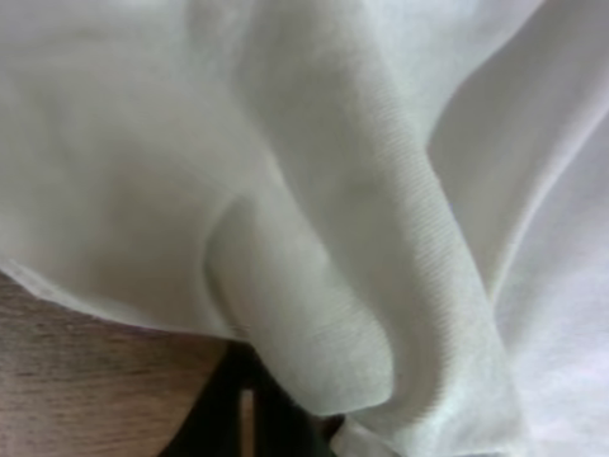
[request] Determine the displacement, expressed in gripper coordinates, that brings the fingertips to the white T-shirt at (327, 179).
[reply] Right by 0.016 m, up by 0.045 m, forward by 0.008 m
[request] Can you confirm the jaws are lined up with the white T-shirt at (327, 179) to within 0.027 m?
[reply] No
